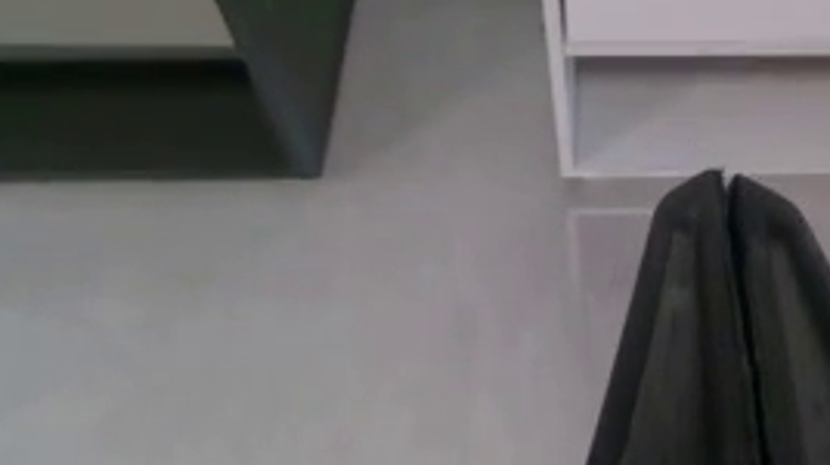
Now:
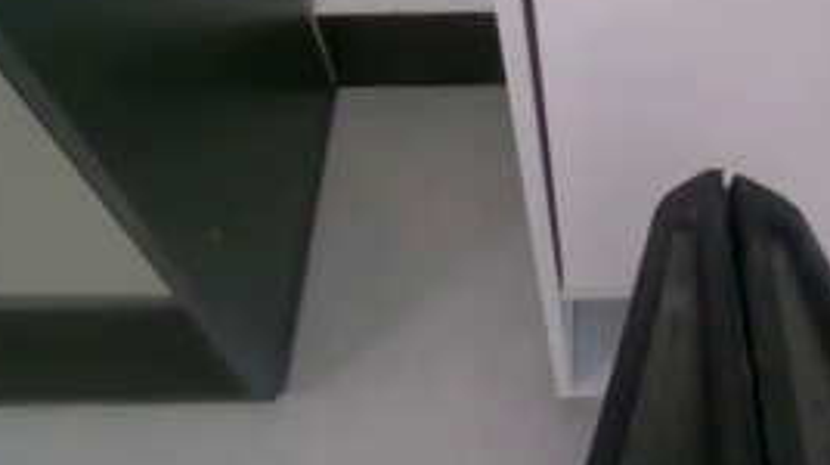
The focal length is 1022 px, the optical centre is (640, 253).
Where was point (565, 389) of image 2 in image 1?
[567, 167]
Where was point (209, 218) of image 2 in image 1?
out of view
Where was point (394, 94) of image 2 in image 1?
out of view
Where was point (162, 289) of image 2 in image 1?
[230, 42]
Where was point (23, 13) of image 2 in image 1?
out of view
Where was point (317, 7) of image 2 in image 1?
out of view
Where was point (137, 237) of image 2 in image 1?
out of view
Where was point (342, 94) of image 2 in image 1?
out of view
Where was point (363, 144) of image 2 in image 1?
out of view
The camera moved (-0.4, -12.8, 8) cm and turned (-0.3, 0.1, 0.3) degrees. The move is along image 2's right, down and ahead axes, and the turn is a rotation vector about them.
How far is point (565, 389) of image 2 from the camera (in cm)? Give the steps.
In image 1: (567, 167)
Lens distortion: small
With the camera's turn undone = (567, 167) rotated by (0.3, -0.1, -0.3) degrees = (565, 162)
Shift in y = 162 − 389 = -227 px
Pixels from centre = 162 − 253 = -91 px
Depth = (focal length × move down − pixels from centre × move ahead) / shift = (1022 × (-12.8) − (-91) × 8) / (-227) = (-13081.6 − (-728)) / (-227) = -12353.6 / (-227) = 54.4 cm
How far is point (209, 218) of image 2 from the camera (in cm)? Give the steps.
In image 1: out of view, so can't triangulate
Depth ≈ 47.4 cm
